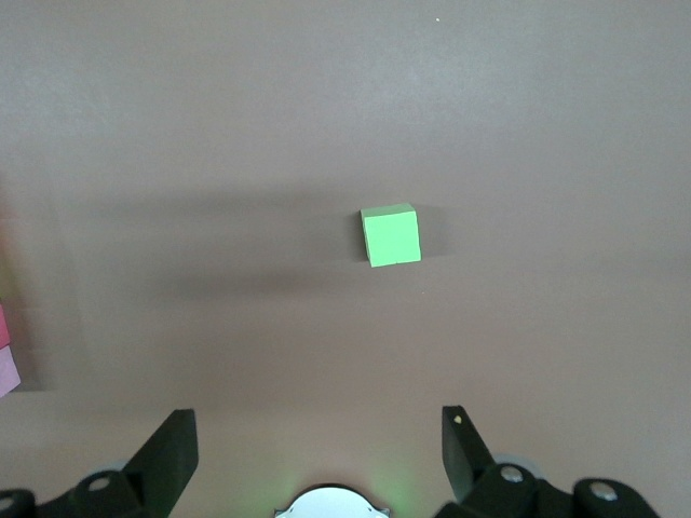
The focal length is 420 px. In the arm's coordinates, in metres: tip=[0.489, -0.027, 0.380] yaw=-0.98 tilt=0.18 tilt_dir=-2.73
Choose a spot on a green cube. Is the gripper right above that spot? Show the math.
Green cube: pixel (392, 240)
Spot straight below the gripper: (346, 220)
Gap right in the picture: about 0.055 m
Gap up in the picture: about -0.012 m
Picture right, in the arm's axes = (cos(yaw), sin(yaw)) = (cos(-0.98), sin(-0.98)) = (0.557, -0.830)
Picture up, in the arm's axes = (-sin(yaw), cos(yaw)) = (0.830, 0.557)
Move = gap right * picture right + gap up * picture up = 0.055 * (0.557, -0.830) + (-0.012) * (0.830, 0.557) = (0.021, -0.052) m
New position = tip + move = (0.489, -0.027) + (0.021, -0.052) = (0.510, -0.079) m
Length of the move = sqrt(0.021^2 + (-0.052)^2) = 0.056 m
Lined up (within 0.02 m)? 0.056 >= 0.02, so no
